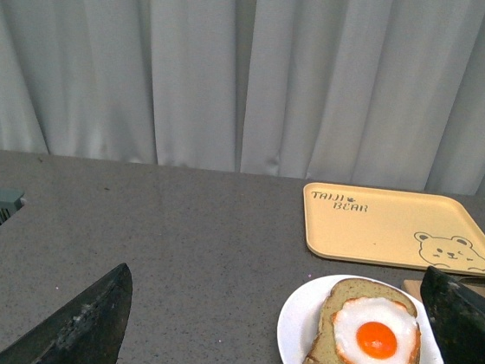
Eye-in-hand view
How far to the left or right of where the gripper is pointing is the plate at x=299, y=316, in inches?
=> right: 2
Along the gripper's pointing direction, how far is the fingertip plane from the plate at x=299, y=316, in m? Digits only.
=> 0.21
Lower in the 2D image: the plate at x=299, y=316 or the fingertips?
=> the plate at x=299, y=316
